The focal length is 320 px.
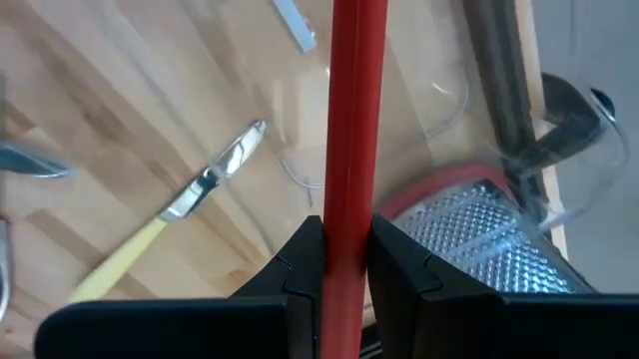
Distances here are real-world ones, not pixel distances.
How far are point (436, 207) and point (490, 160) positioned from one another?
6.9 cm

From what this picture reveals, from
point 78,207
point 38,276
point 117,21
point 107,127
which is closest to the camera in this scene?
point 117,21

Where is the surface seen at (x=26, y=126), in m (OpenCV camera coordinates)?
(-0.182, -0.032, 0.201)

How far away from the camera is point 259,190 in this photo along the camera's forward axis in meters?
0.250

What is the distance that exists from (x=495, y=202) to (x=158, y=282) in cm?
27.3

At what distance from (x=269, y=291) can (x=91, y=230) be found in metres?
0.245

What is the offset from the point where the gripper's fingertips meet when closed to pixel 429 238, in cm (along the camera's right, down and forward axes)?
(6.3, 2.2, 10.1)

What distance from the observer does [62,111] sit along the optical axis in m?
0.200

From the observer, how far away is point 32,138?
205 mm

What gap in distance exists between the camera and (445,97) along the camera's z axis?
0.235 m

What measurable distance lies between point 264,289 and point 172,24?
0.600 ft

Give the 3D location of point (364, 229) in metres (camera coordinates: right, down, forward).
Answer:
(0.013, 0.015, 0.089)

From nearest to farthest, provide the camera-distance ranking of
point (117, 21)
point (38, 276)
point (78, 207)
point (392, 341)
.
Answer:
point (392, 341), point (117, 21), point (78, 207), point (38, 276)

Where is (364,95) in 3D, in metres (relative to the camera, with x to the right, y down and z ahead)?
(0.012, -0.020, 0.079)

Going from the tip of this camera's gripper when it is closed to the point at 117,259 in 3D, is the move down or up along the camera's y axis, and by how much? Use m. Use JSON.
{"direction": "down", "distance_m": 0.048}

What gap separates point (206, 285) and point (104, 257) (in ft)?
0.275

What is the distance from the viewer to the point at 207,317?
0.034 meters

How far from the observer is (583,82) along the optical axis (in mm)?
244

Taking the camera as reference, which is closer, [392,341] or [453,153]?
[392,341]

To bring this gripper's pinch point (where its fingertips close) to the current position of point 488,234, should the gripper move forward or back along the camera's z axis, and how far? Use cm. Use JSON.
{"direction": "forward", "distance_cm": 8.4}

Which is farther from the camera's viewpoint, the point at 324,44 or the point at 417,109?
the point at 417,109

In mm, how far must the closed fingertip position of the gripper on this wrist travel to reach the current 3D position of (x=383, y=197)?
166

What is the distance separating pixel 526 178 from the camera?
0.803ft

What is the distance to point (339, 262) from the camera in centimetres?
8.8

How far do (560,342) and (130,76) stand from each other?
9.02 inches

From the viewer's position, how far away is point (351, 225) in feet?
0.286

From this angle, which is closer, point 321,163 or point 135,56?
point 135,56
